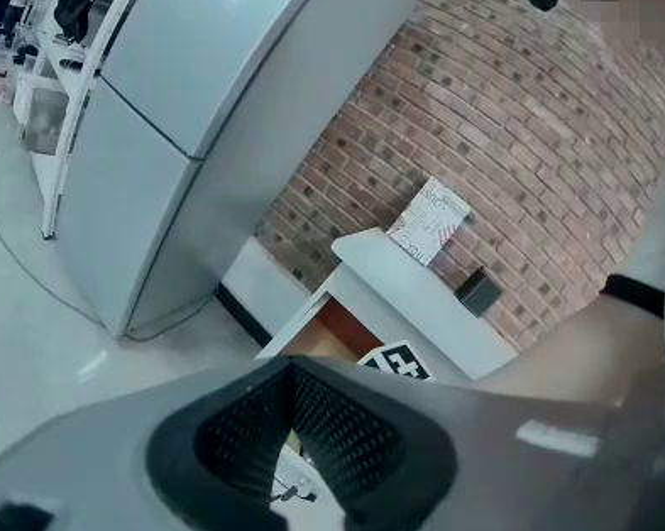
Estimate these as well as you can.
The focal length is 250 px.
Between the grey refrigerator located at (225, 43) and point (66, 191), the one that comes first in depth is the grey refrigerator located at (225, 43).
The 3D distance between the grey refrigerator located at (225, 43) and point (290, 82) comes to 0.183 meters.
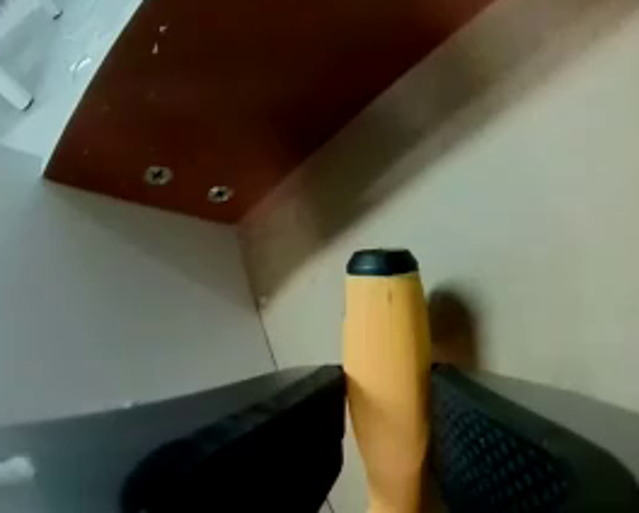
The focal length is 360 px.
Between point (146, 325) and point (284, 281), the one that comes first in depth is point (146, 325).
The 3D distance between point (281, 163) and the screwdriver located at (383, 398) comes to 0.110 meters.
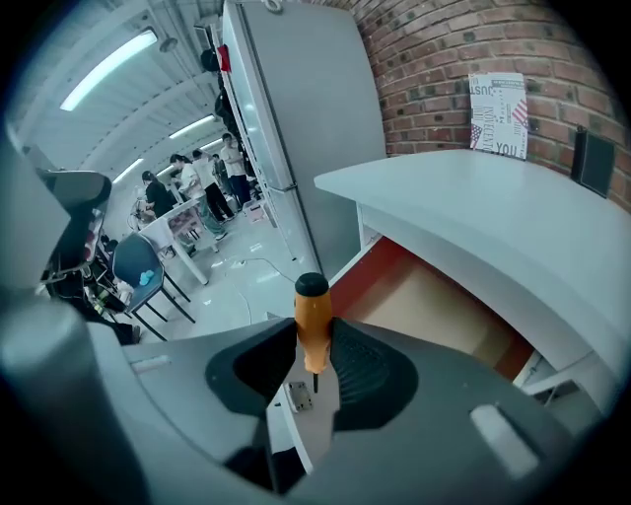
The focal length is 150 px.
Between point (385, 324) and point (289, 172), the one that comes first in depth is point (385, 324).
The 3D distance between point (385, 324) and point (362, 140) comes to 0.673 meters.
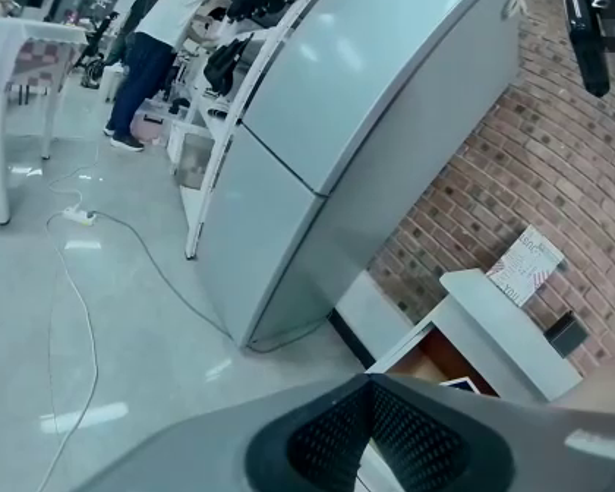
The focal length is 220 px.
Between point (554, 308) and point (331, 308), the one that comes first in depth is point (554, 308).
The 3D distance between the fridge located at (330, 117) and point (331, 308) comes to 0.917 meters.
